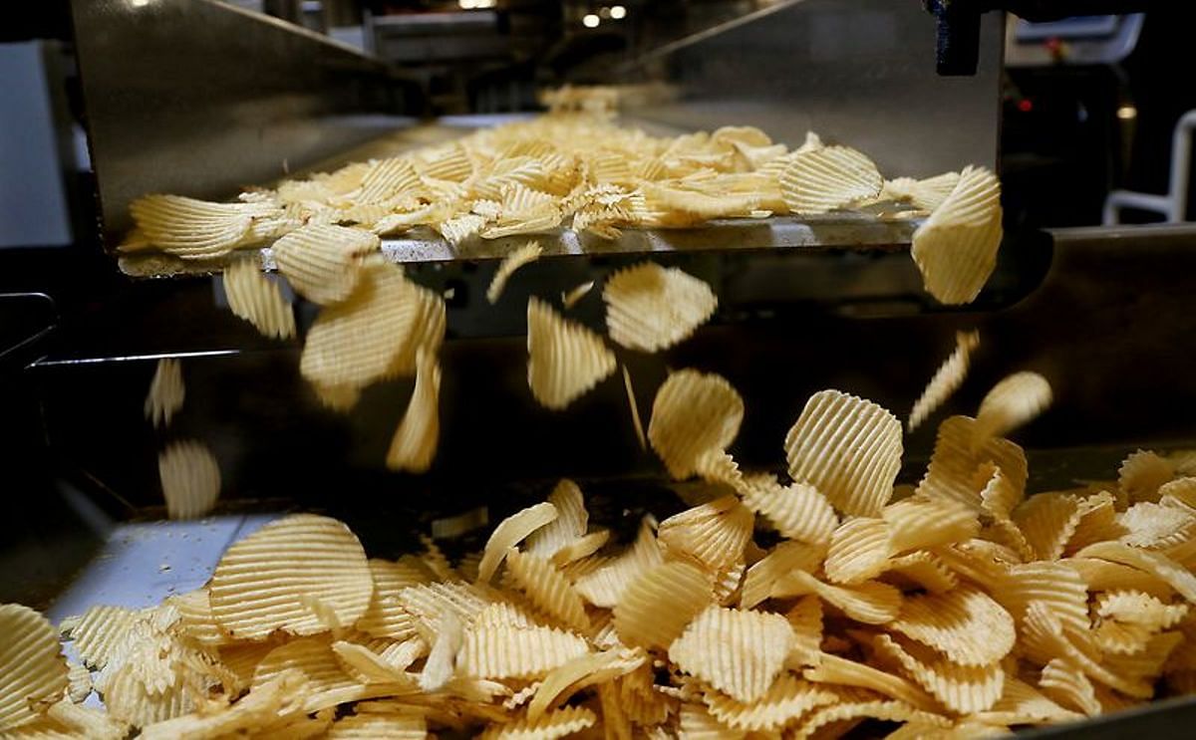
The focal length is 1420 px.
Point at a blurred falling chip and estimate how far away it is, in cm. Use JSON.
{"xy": [189, 478], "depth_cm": 67.8}
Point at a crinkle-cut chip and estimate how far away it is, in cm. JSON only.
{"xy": [289, 578], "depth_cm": 53.5}
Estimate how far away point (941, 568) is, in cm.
52.0
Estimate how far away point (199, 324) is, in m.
0.75
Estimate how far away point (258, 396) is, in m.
0.68
